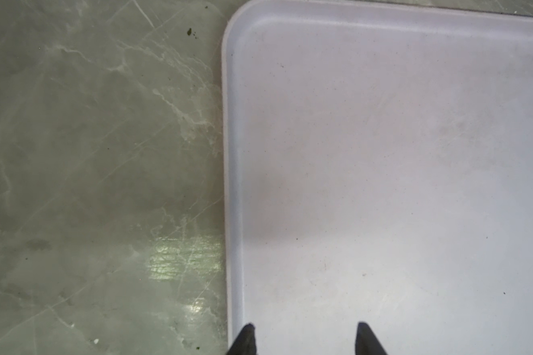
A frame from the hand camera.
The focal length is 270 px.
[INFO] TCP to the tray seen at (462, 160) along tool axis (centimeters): 12
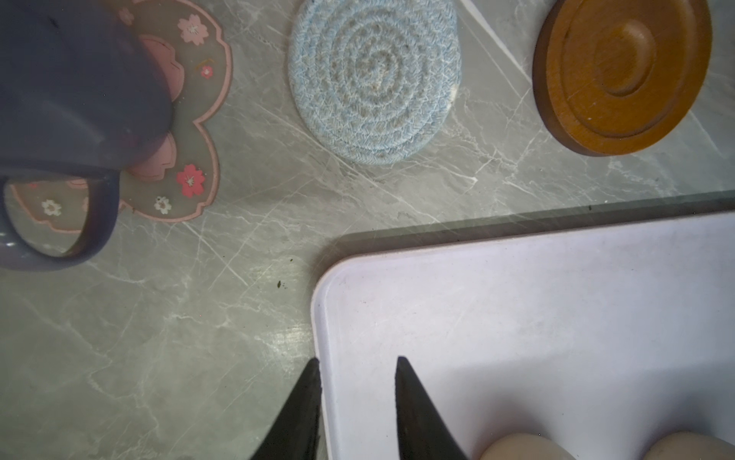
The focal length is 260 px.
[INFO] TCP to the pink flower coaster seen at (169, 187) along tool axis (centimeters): 9
